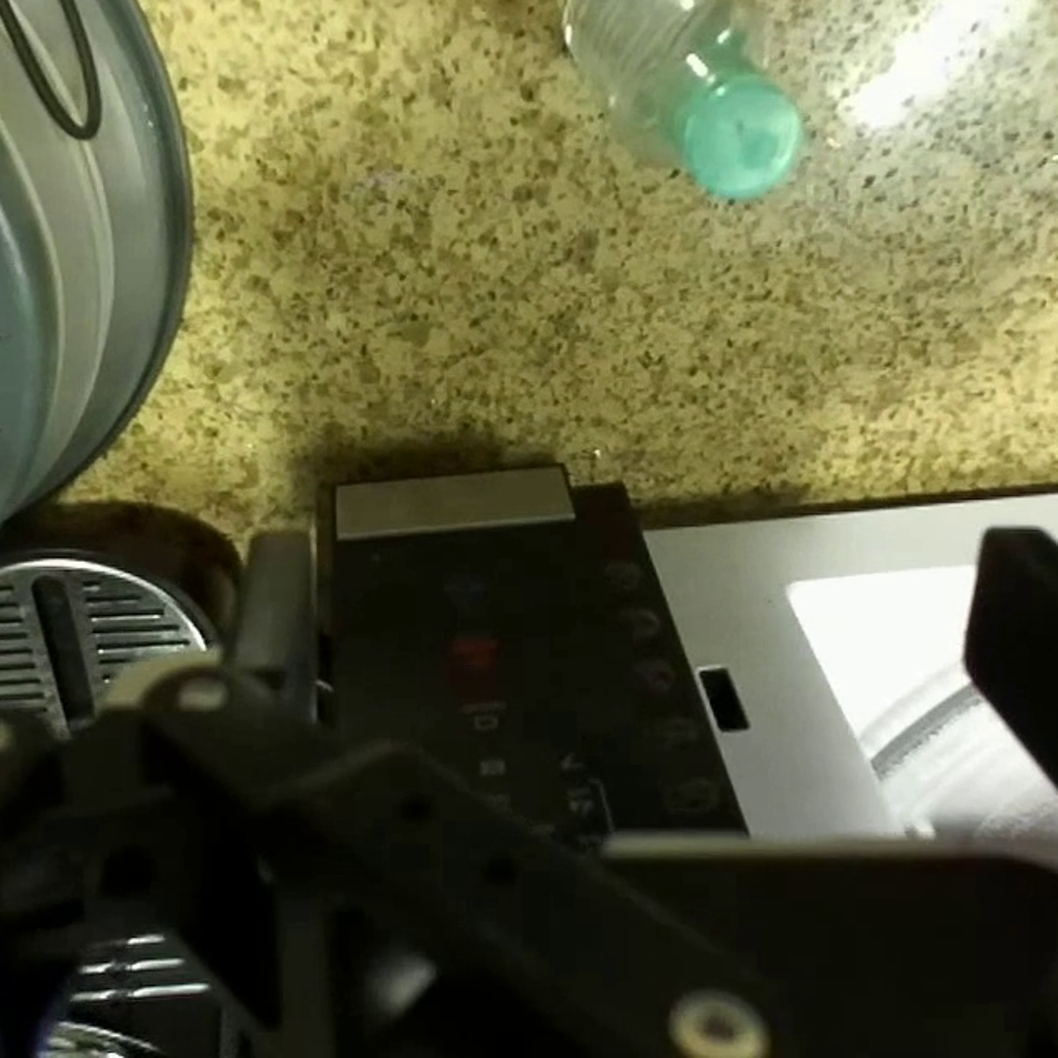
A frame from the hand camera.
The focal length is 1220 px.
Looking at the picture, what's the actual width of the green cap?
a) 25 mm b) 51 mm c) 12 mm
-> a) 25 mm
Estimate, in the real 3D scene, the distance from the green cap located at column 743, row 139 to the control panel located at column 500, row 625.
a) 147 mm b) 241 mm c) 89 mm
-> a) 147 mm
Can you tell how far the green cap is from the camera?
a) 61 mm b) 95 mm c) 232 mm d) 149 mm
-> c) 232 mm
